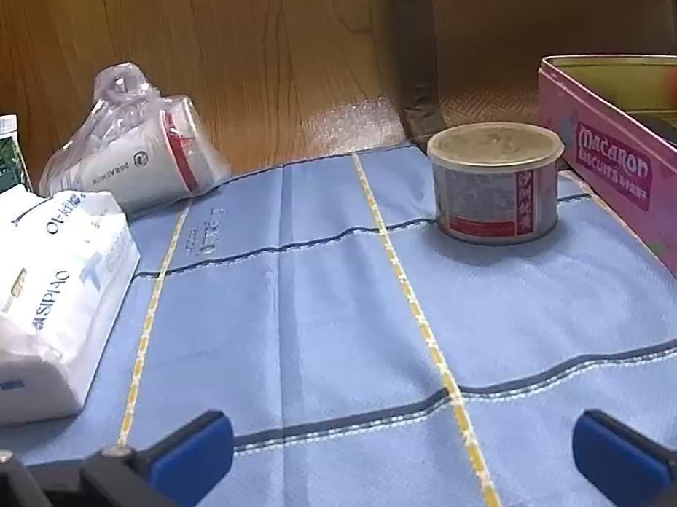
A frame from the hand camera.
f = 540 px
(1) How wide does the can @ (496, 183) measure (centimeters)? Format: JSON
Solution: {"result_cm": 7.6}
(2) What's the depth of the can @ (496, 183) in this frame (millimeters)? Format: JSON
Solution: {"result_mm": 305}
